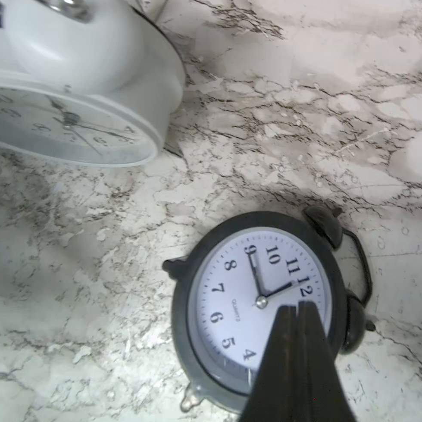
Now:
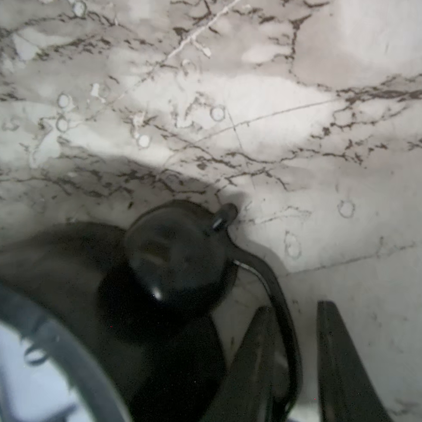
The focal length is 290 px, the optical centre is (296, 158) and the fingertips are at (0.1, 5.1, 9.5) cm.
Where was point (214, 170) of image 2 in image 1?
[350, 203]
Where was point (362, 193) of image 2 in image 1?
[411, 225]
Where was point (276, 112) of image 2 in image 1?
[379, 184]
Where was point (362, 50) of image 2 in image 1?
[415, 168]
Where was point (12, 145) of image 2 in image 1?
[253, 172]
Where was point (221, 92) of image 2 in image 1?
[357, 171]
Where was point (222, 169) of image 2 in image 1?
[353, 203]
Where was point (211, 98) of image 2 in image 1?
[352, 172]
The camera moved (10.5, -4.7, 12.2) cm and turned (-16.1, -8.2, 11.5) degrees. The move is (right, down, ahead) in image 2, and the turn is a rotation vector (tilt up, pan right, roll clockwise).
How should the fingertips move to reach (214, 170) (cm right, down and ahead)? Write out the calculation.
In image 1: (350, 203)
Lens distortion: small
Corrected for the turn = (350, 203) rotated by (16.1, 8.2, -11.5) degrees = (394, 105)
Parallax in x = 394 - 214 = 180 px
Pixels from centre = 394 - 296 = 98 px
Depth = (focal length * move right - pixels from centre * move ahead) / parallax = (290 * 10.5 - 98 * 12.2) / 180 = (3045 - 1195.6) / 180 = 1849.4 / 180 = 10.3 cm
Right of the camera = (x - centre x) * depth / focal length = (214 - 296) * 10.3 / 290 = -2.9 cm
Down from the camera = (y - centre y) * depth / focal length = (170 - 158) * 10.3 / 290 = 0.4 cm
Offset = (right, down, depth) - fingertips = (-2.9, 0.4, 10.3) - (0.1, 5.1, 9.5) = (-3.0, -4.7, 0.8) cm
Between the fingers? no
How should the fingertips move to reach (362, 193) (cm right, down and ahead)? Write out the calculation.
In image 1: (411, 225)
Lens distortion: small
Corrected for the turn = (411, 225) rotated by (16.1, 8.2, -11.5) degrees = (464, 115)
Parallax in x = 464 - 362 = 102 px
Pixels from centre = 464 - 296 = 168 px
Depth = (focal length * move right - pixels from centre * move ahead) / parallax = (290 * 10.5 - 168 * 12.2) / 102 = (3045 - 2049.6) / 102 = 995.4 / 102 = 9.8 cm
Right of the camera = (x - centre x) * depth / focal length = (362 - 296) * 9.8 / 290 = 2.2 cm
Down from the camera = (y - centre y) * depth / focal length = (193 - 158) * 9.8 / 290 = 1.2 cm
Offset = (right, down, depth) - fingertips = (2.2, 1.2, 9.8) - (0.1, 5.1, 9.5) = (2.1, -3.9, 0.3) cm
Between the fingers? no
